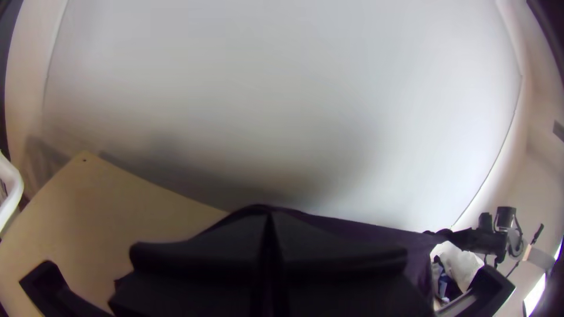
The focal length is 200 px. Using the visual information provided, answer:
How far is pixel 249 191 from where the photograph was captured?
1.613ft

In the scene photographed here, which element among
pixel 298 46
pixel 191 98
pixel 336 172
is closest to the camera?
pixel 298 46

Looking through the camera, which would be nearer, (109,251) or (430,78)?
(109,251)

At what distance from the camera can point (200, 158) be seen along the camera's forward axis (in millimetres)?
441

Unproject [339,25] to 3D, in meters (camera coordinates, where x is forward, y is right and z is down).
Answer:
(0.293, 0.131, -0.251)

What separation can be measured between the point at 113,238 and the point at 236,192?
0.318 metres

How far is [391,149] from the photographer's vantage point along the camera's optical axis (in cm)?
45.3

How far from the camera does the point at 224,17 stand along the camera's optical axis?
11.67 inches

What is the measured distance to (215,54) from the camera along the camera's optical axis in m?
0.339

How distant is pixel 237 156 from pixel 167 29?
0.317 meters

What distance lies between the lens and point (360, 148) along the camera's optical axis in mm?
455

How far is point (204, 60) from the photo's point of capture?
342 mm

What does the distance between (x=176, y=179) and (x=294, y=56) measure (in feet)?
1.254

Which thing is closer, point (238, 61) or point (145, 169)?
point (238, 61)

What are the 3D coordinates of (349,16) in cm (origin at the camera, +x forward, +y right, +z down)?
(28.0, 15.0, -26.9)

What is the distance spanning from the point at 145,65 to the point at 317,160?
440 millimetres

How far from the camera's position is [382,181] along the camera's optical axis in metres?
0.512

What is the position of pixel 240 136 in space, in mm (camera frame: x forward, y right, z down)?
(425, -57, -55)

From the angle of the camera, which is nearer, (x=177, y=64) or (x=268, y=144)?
(x=177, y=64)

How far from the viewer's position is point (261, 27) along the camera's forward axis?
12.06 inches

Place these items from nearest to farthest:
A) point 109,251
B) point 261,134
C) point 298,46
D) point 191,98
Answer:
point 109,251
point 298,46
point 191,98
point 261,134

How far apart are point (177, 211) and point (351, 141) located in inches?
15.59

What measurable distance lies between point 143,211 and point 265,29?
1.231 feet
